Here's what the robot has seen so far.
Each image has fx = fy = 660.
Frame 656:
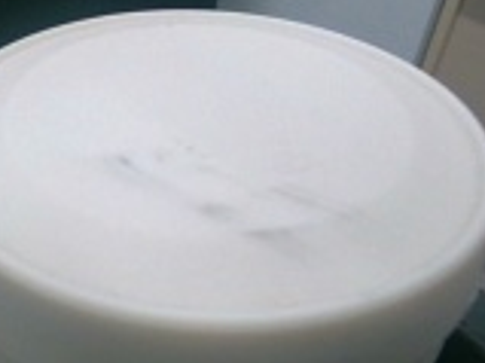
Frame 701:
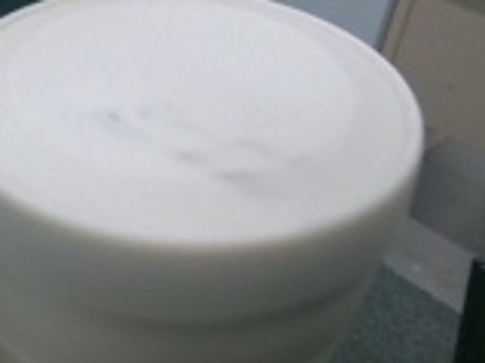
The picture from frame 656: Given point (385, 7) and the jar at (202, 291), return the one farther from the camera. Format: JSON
{"result": "point (385, 7)"}

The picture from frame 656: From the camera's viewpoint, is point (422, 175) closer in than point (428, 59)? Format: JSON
{"result": true}

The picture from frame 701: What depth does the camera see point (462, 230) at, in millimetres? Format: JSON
{"result_mm": 1824}

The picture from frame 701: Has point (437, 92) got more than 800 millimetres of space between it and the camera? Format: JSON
{"result": true}

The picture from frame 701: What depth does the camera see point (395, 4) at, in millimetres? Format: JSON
{"result_mm": 1504}

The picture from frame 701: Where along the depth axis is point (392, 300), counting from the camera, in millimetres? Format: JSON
{"result_mm": 1581}

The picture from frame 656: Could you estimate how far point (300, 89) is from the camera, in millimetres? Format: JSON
{"result_mm": 78}

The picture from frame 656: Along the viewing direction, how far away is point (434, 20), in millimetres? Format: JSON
{"result_mm": 1482}

